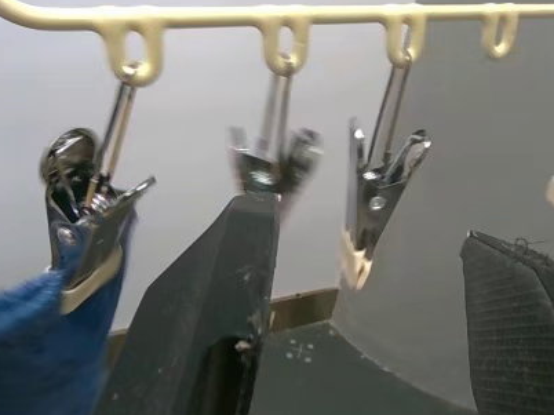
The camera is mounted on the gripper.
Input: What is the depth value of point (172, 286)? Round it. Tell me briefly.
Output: It's roughly 7 centimeters from the lens.
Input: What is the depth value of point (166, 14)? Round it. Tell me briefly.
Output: It's roughly 15 centimeters from the lens.
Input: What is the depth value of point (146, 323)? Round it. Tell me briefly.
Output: It's roughly 7 centimeters from the lens.
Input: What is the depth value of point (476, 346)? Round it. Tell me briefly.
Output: It's roughly 9 centimeters from the lens.
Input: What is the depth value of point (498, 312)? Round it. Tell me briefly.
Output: It's roughly 8 centimeters from the lens.
